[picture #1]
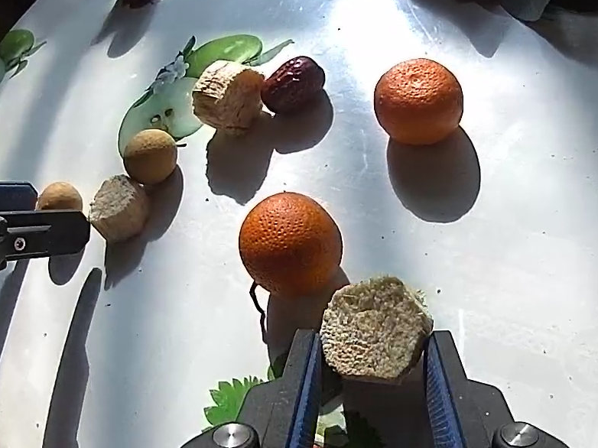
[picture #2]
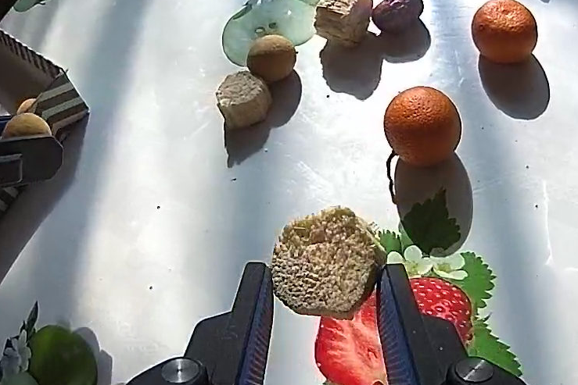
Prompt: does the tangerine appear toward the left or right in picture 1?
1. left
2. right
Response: 2

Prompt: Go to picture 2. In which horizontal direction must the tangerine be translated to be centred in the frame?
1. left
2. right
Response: 1

